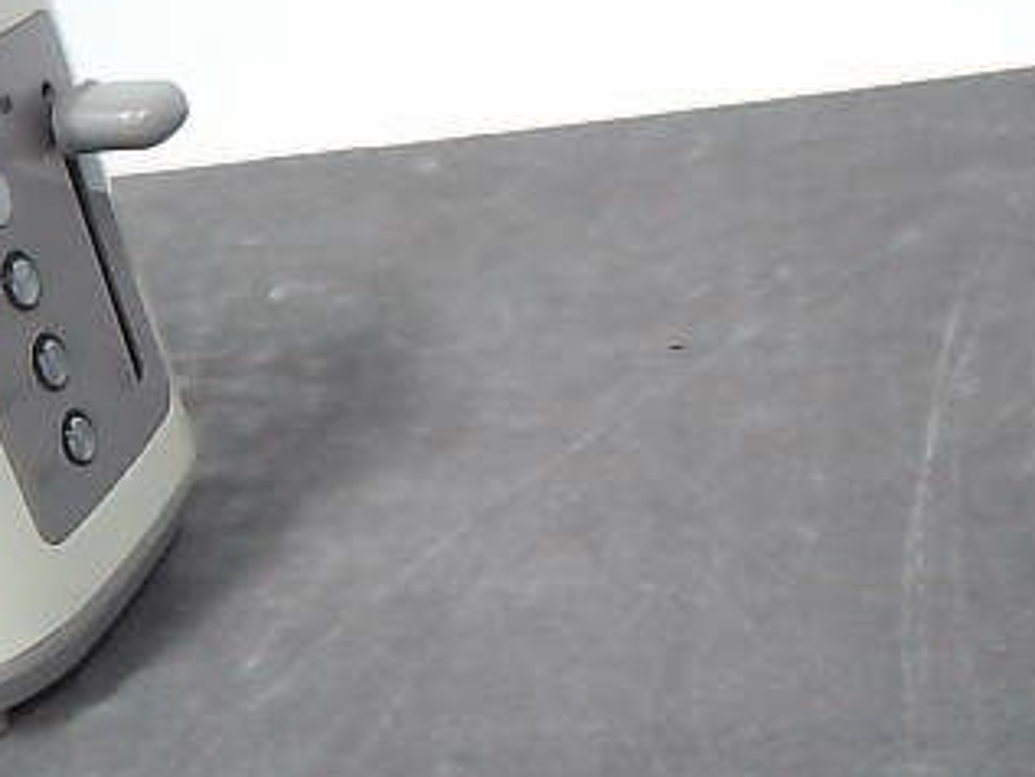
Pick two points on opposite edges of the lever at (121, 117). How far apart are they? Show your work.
Actual span ≈ 3.0 cm
Opposite edges: (53, 117), (184, 117)
Span in pixels = 184 - 53 = 131 px
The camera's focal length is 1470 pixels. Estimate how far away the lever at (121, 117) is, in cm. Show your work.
Depth = focal length × actual span / span in pixels = 1470 × 3.0 / 131 = 33.7 cm
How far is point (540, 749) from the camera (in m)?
0.337
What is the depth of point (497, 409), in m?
0.488
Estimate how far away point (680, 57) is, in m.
0.725
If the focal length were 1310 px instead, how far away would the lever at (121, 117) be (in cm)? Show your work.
Depth = focal length × actual span / span in pixels = 1310 × 3.0 / 131 = 30.0 cm
